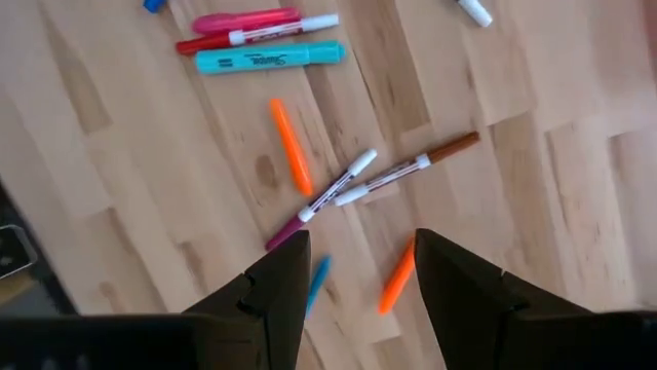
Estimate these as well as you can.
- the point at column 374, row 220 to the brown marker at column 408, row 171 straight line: 0.058 m
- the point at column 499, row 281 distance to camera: 0.069 m
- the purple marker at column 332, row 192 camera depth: 0.303 m
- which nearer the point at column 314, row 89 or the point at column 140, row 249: The point at column 314, row 89
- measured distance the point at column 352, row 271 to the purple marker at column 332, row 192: 0.089 m
